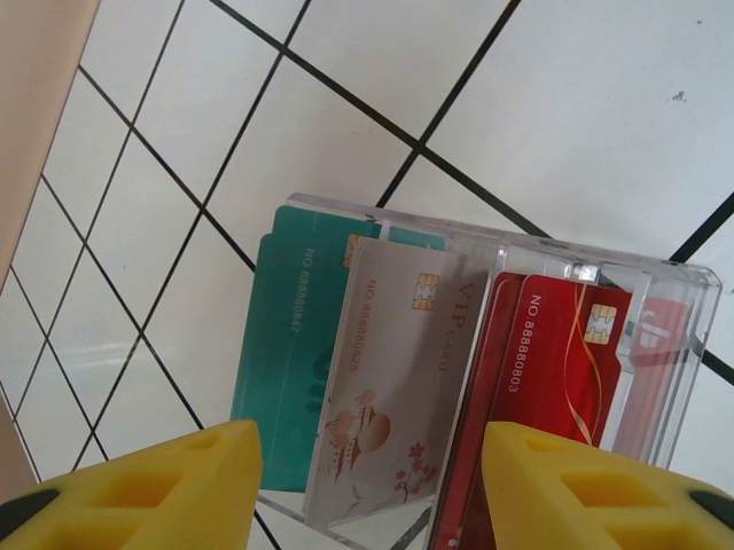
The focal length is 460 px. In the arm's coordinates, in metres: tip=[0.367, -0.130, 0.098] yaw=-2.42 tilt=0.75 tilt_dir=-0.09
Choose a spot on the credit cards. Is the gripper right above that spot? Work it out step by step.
Credit cards: pixel (396, 379)
Where the gripper would land: (450, 405)
Gap right in the picture ≈ -0.014 m
Gap up in the picture ≈ 0.007 m
Picture right, in the arm's axes = (cos(yaw), sin(yaw)) = (cos(-2.42), sin(-2.42)) = (-0.751, -0.661)
Picture up, in the arm's axes = (-sin(yaw), cos(yaw)) = (0.661, -0.751)
Move = gap right · picture right + gap up · picture up = -0.014 · (-0.751, -0.661) + 0.007 · (0.661, -0.751) = (0.015, 0.004) m
Target = tip + move = (0.367, -0.130) + (0.015, 0.004) = (0.382, -0.126) m
Distance to move = √(0.015² + 0.004²) = 0.016 m
Lined up (within 0.02 m)? 0.016 < 0.02, so yes
